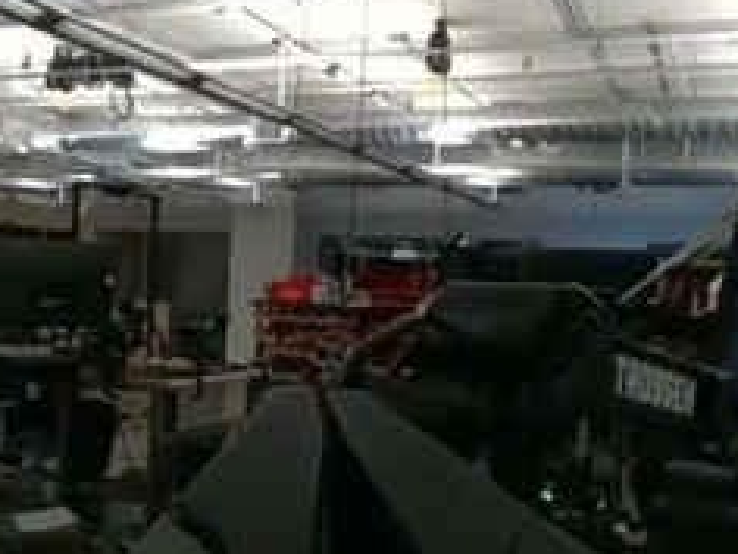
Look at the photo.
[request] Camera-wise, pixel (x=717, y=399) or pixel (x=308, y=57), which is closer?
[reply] pixel (x=717, y=399)
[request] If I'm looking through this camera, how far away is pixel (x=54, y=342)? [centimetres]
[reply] 485
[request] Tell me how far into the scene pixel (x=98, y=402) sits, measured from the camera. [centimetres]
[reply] 483
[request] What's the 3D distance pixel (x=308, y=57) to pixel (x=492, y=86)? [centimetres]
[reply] 101
